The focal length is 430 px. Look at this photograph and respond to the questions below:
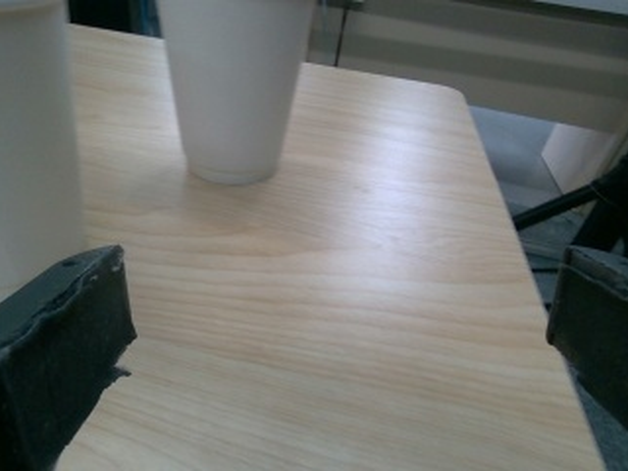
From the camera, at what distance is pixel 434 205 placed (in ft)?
0.894

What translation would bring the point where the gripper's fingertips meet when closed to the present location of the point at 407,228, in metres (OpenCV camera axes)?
(0.047, -0.010, 0.133)

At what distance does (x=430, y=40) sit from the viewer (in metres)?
1.491

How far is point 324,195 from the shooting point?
263 millimetres

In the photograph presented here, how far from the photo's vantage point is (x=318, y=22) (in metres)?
1.513

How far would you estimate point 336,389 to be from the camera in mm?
153

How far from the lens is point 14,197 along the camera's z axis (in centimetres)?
14.6

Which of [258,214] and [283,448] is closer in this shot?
[283,448]

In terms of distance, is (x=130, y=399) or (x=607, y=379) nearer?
(x=607, y=379)

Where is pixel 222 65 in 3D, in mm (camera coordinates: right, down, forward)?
(-45, -84, 209)

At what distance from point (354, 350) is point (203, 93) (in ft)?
0.493

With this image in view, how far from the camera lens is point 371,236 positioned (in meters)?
0.235

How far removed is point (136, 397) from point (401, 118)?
333 mm

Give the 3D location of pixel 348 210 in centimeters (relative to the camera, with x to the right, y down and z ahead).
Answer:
(2.0, -1.4, 25.3)

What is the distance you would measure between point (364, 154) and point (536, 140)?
2.381 m

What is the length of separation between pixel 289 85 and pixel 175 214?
3.73 inches

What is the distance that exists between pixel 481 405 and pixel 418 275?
7.0 cm

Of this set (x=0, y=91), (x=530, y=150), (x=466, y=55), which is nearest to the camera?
(x=0, y=91)

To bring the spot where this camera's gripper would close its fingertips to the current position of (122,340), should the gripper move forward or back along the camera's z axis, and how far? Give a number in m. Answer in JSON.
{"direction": "back", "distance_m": 0.033}

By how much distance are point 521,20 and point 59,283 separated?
1690mm

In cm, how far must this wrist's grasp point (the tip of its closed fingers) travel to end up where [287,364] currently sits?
6.4

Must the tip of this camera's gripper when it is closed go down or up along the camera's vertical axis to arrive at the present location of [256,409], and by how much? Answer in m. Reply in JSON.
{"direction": "down", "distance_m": 0.052}

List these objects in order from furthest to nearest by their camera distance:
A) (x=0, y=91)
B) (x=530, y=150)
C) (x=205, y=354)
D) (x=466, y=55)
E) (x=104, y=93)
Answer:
1. (x=530, y=150)
2. (x=466, y=55)
3. (x=104, y=93)
4. (x=205, y=354)
5. (x=0, y=91)

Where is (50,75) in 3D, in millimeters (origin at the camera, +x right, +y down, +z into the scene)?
(-86, -52, 136)

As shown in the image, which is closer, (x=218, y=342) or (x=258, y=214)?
(x=218, y=342)

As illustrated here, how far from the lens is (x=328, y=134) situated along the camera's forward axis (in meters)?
0.342

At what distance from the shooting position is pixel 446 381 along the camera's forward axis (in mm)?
163
